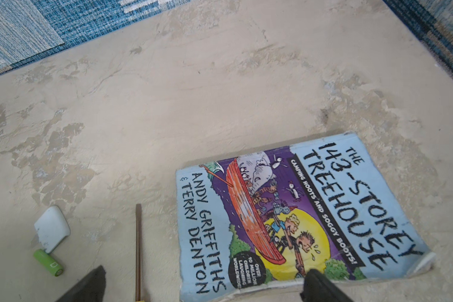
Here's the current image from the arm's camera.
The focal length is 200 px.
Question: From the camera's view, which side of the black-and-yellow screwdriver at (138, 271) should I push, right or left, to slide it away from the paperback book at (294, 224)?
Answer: right

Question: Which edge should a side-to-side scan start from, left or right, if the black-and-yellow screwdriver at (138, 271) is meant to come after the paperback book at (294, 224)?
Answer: right

